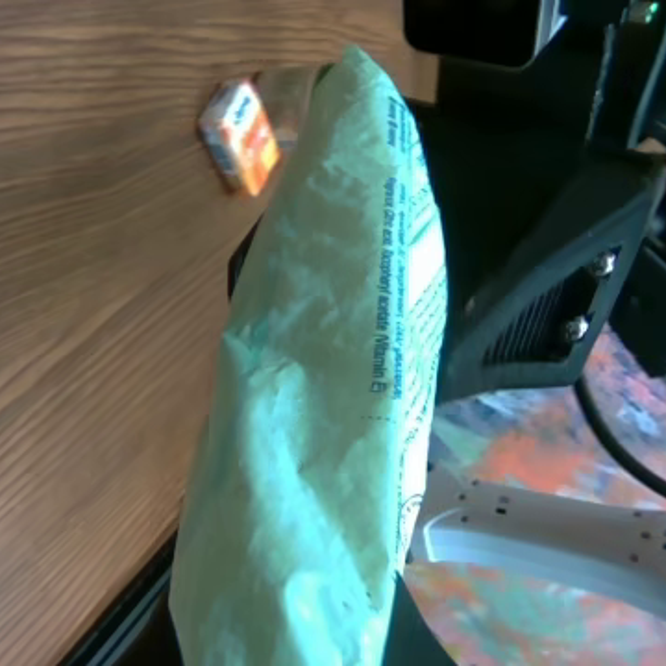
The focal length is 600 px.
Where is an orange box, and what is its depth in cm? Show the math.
Pixel: (234, 123)
Opposite edges: (219, 90), (262, 188)
Span in pixels = sqrt((262 - 219)^2 + (188 - 90)^2) = 107 px
Actual span: about 8.0 cm
Distance from the camera = focal length * actual span / span in pixels = 600 * 8.0 / 107 = 44.9 cm
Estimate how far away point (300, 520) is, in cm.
6.9
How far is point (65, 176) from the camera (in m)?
0.34
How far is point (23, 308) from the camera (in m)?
0.33
